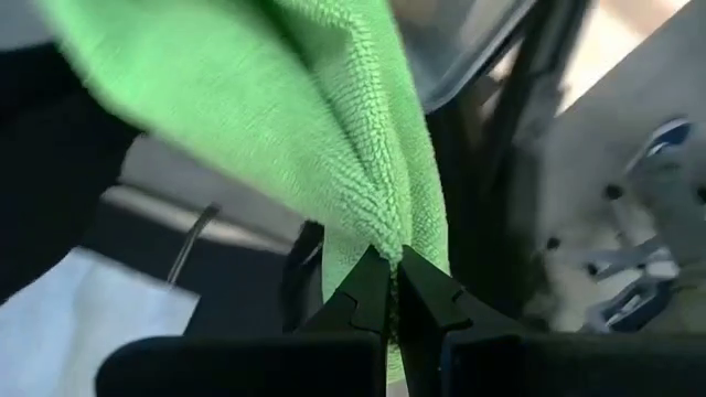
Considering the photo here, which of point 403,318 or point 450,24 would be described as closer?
point 403,318

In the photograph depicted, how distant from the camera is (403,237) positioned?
103 millimetres

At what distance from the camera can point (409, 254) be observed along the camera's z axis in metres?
0.10

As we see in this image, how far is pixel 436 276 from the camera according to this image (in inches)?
3.22

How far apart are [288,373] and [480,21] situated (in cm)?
22.9

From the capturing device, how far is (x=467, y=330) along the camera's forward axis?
0.194ft

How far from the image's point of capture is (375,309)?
0.07 meters

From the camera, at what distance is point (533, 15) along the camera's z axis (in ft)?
0.64

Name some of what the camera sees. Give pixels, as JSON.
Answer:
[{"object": "green towel", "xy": [276, 121]}]

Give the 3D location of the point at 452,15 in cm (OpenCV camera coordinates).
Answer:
(6.0, -11.8, 23.1)

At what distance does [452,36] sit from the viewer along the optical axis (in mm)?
232

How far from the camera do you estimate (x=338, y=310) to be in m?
0.07

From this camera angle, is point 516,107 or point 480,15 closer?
point 516,107

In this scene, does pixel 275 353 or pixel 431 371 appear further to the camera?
pixel 431 371

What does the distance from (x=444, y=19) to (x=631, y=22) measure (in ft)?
0.75

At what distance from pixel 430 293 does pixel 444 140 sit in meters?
0.18

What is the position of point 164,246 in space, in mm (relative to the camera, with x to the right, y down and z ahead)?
(-975, 238, 1778)

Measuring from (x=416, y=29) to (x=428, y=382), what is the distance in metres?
0.24
